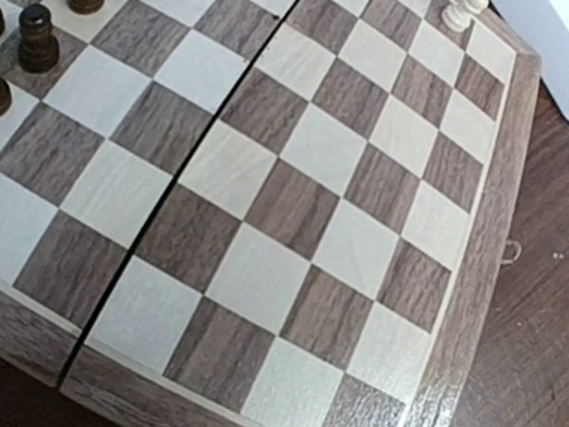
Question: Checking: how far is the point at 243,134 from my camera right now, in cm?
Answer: ~19 cm.

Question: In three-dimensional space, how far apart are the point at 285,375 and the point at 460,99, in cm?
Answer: ~16 cm.

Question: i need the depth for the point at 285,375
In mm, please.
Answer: ~170 mm.

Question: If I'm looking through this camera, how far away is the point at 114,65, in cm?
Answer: ~18 cm.

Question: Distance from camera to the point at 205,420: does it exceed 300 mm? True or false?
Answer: False.

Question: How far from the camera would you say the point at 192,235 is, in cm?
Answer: ~17 cm.

